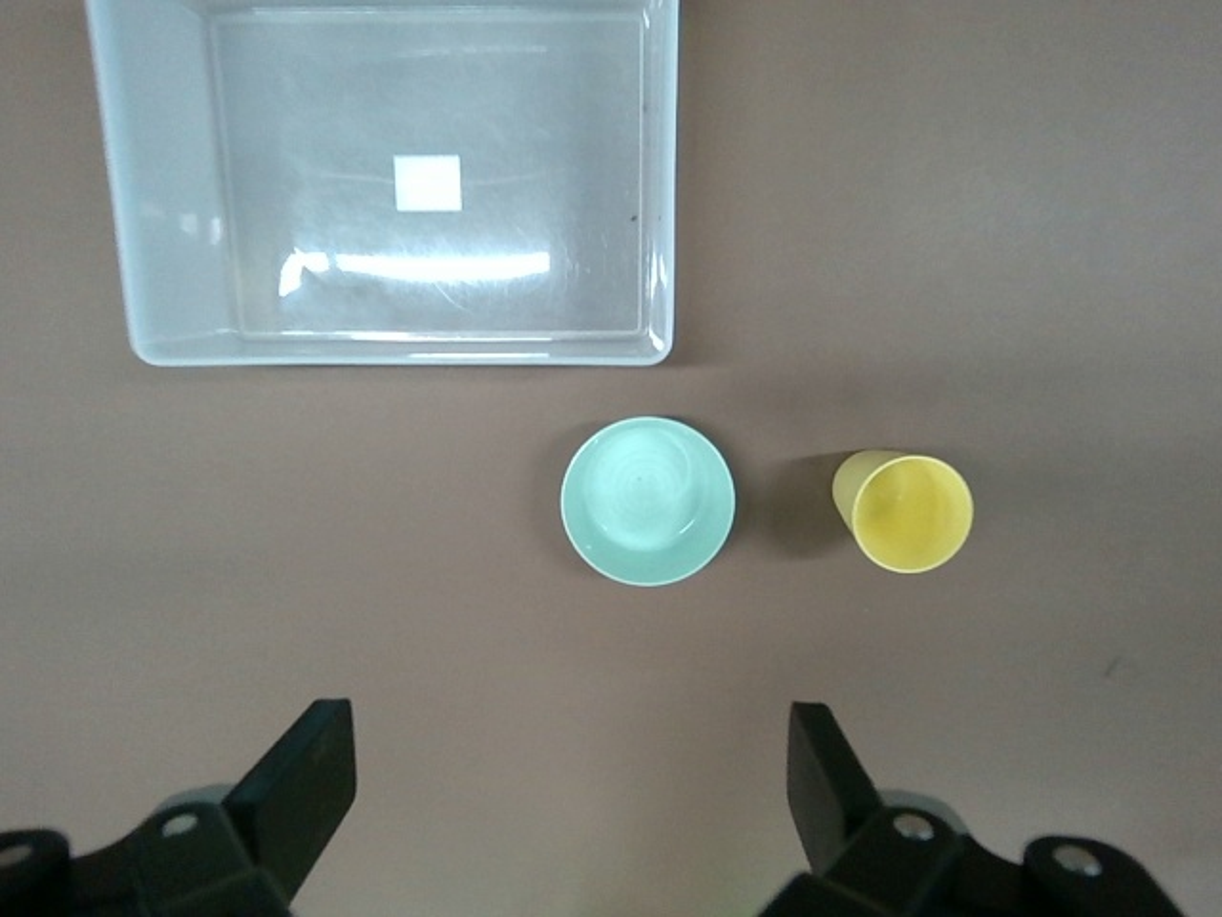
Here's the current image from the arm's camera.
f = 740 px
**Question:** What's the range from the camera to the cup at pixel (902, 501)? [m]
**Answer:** Maybe 0.531 meters.

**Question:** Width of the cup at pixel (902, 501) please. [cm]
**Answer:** I'd estimate 8.1 centimeters.

